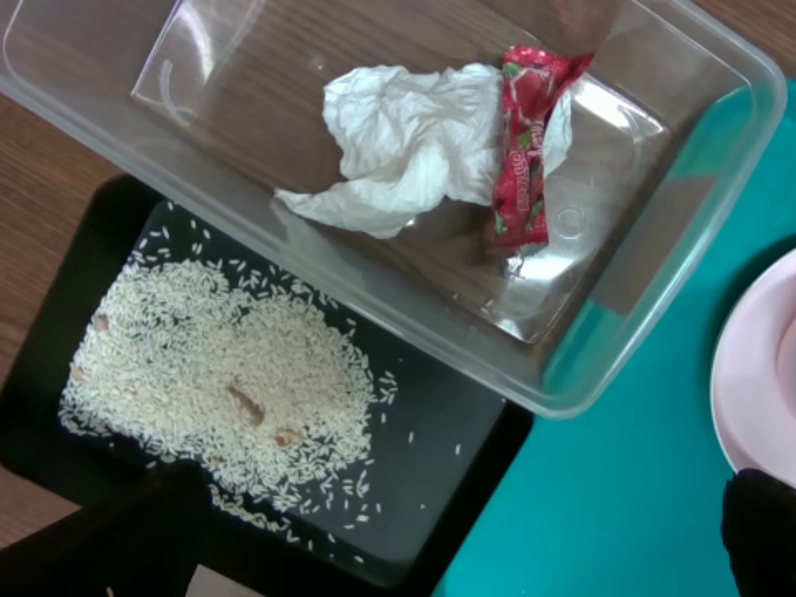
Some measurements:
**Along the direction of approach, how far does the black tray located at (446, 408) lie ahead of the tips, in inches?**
8.1in

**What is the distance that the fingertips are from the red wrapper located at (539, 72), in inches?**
10.3in

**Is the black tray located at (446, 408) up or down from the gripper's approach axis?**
down

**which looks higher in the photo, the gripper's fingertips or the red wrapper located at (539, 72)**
the red wrapper located at (539, 72)

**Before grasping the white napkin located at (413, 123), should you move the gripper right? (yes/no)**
no

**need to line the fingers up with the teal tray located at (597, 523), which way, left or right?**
right

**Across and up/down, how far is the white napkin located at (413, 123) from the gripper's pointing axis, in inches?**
left: 1.1in and up: 1.2in

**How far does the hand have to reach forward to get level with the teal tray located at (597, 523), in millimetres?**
182mm

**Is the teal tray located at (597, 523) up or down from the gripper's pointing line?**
down

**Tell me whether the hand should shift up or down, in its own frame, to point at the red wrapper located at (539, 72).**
up

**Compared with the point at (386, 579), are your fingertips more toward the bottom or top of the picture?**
top

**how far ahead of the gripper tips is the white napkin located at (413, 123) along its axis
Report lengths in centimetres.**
22.1cm

